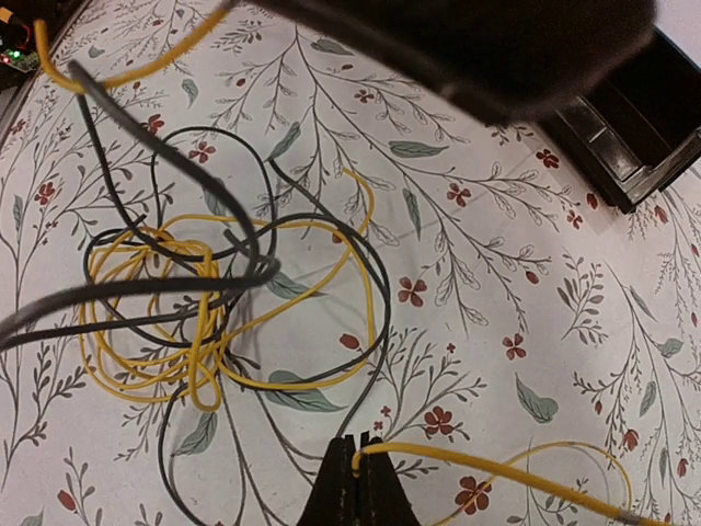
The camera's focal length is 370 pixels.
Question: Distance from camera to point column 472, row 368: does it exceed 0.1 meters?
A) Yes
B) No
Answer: A

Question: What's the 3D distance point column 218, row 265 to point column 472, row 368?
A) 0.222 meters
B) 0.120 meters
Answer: B

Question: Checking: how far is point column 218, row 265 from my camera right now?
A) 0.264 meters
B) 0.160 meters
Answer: B

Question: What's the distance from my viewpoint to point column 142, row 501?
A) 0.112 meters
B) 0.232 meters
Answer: A

